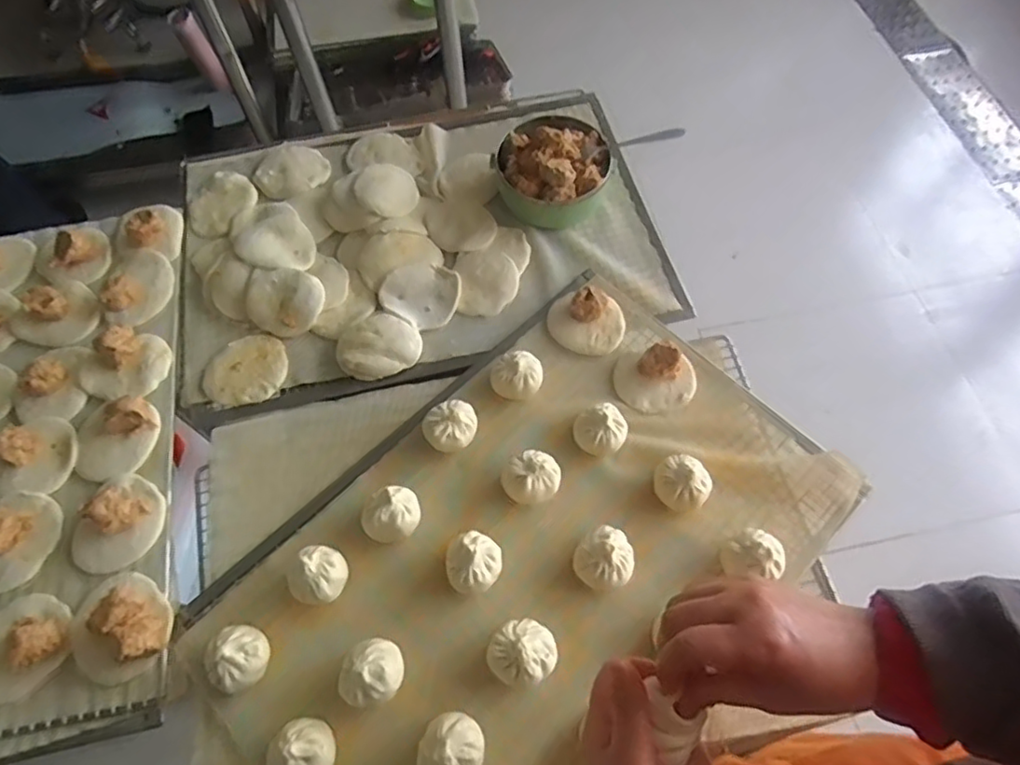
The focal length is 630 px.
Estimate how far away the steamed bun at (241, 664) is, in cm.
56.4
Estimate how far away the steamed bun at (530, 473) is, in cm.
63.5
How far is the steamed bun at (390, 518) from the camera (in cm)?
62.0
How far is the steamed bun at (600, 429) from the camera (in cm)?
65.7
